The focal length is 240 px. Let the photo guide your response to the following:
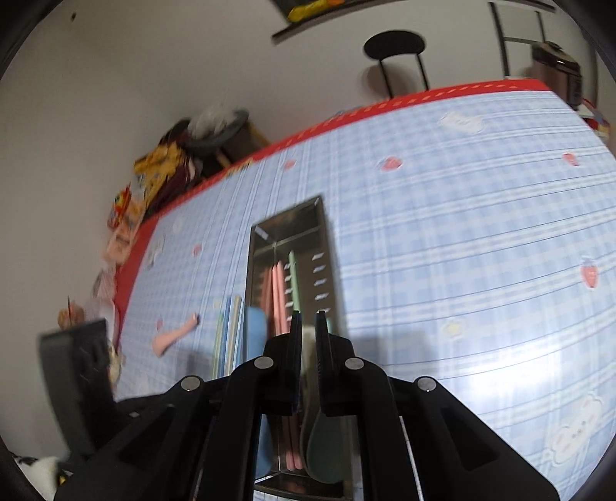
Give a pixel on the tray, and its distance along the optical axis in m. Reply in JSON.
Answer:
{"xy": [311, 269], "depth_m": 0.258}

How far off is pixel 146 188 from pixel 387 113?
3.045ft

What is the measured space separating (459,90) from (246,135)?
1052mm

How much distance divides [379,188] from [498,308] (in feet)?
0.610

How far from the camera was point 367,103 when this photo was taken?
956 millimetres

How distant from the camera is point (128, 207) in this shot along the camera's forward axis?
70.0cm

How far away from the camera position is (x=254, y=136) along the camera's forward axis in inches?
41.98

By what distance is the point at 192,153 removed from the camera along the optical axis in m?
0.890

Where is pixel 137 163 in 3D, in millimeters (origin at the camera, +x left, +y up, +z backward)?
(794, 436, -842)

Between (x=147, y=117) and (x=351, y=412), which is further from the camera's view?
(x=147, y=117)

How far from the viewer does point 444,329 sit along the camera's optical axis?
0.531ft

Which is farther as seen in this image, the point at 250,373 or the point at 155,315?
the point at 155,315

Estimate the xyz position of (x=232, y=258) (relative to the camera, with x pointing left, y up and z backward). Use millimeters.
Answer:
(109, -2, -340)

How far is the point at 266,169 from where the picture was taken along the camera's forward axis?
417 mm

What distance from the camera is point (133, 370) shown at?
1.186ft

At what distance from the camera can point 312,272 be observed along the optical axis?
10.05 inches

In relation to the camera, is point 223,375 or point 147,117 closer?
point 223,375

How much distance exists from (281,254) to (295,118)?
103.4cm
